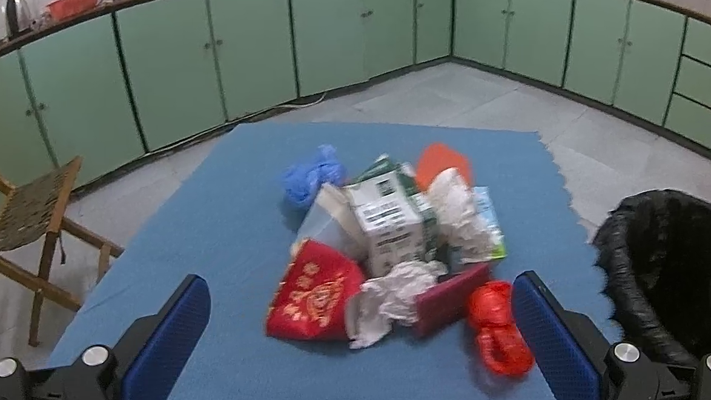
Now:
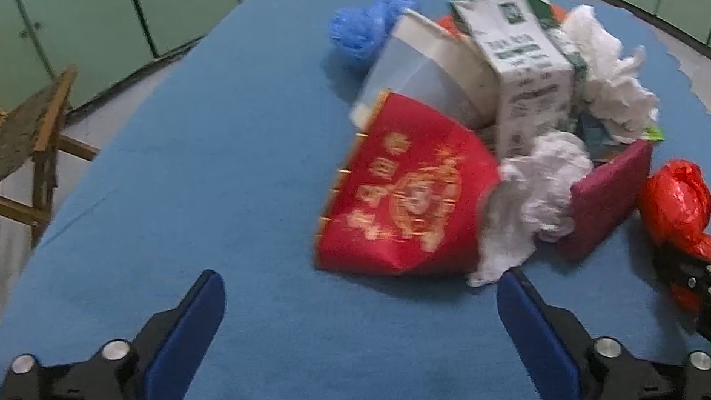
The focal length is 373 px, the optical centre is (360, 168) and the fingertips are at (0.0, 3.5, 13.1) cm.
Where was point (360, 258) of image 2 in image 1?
[289, 330]
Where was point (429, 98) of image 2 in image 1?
[332, 242]
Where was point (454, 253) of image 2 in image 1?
[335, 330]
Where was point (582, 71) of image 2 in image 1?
[432, 221]
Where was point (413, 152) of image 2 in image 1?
[321, 273]
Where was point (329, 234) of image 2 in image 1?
[273, 316]
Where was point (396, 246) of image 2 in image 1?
[308, 324]
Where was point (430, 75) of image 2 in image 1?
[333, 228]
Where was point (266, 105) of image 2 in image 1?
[240, 232]
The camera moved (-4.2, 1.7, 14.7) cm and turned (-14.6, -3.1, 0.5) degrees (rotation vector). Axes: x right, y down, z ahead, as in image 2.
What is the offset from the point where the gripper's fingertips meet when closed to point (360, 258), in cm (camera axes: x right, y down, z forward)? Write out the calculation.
In image 1: (289, 330)
Lens distortion: too large to triangulate
Depth ≈ 16.9 cm
Right of the camera = (x - centre x) × depth / focal length = (360 - 360) × 16.9 / 373 = 0.0 cm
Down from the camera = (y - centre y) × depth / focal length = (258 - 168) × 16.9 / 373 = 4.1 cm
Offset = (right, down, depth) - fingertips = (0.0, 4.1, 16.9) - (0.0, 3.5, 13.1) = (0.0, 0.6, 3.8) cm
Is that point where the fingertips would close? no
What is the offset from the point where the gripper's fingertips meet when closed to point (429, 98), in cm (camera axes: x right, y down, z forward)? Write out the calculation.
In image 1: (332, 242)
Lens distortion: small
Corrected for the turn = (332, 242) rotated by (14.6, 3.1, -0.5) degrees = (353, 146)
Disparity in x = 353 - 429 = -76 px
Pixels from centre = 353 - 360 = -7 px
Depth = (focal length × move right - pixels from centre × move ahead) / disparity = (373 × (-4.2) - (-7) × 14.7) / (-76) = (-1566.6 - (-102.9)) / (-76) = -1463.7 / (-76) = 19.3 cm
Right of the camera ≈ 3.7 cm
Down from the camera ≈ -3.7 cm
Offset = (right, down, depth) - fingertips = (3.7, -3.7, 19.3) - (0.0, 3.5, 13.1) = (3.7, -7.2, 6.2) cm
Is that point where the fingertips would close? no
